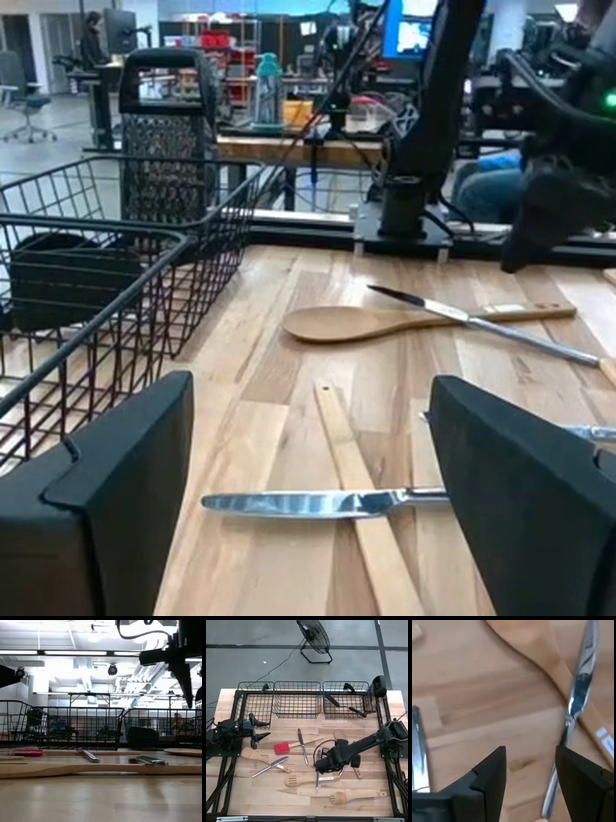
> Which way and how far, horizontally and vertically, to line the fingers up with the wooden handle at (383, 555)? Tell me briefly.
5.0 cm to the right and 15.7 cm down, then it's aligned.
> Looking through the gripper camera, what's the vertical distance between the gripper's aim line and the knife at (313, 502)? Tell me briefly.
Should be 15.2 cm down.
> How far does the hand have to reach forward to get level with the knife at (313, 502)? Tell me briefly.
Something like 16.2 cm.
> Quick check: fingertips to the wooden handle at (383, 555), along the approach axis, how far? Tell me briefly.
Roughly 12.8 cm ahead of the tips.
